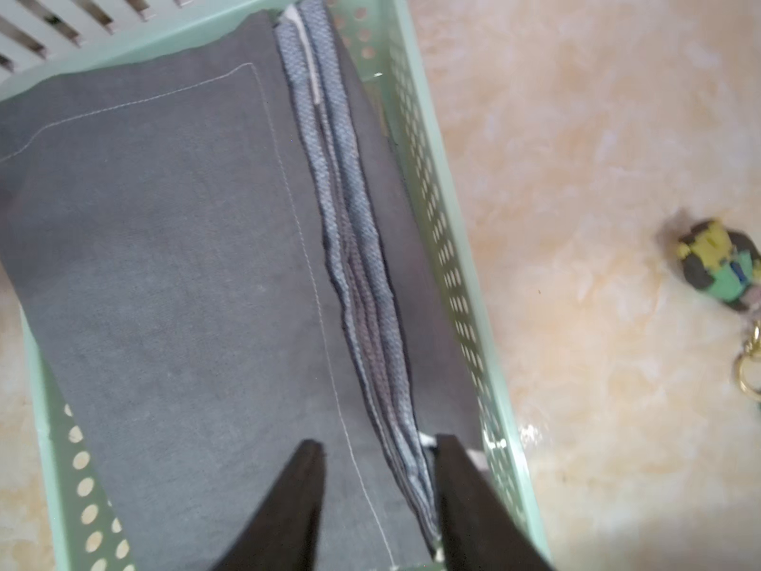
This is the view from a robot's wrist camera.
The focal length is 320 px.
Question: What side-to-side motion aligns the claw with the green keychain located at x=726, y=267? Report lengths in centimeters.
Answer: Right: 21.6 cm.

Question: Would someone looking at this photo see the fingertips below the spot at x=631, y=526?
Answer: No.

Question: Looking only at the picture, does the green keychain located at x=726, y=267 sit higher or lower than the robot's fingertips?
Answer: Higher.

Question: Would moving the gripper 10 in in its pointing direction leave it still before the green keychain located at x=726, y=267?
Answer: No.

